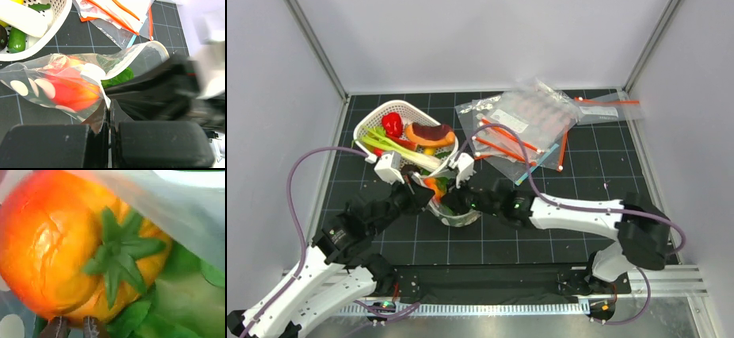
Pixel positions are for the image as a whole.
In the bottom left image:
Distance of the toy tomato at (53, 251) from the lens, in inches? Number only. 5.1
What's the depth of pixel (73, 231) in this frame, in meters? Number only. 0.133
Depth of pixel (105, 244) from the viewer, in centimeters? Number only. 14.0
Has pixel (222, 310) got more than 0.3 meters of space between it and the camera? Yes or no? No
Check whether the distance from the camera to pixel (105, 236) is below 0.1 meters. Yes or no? No
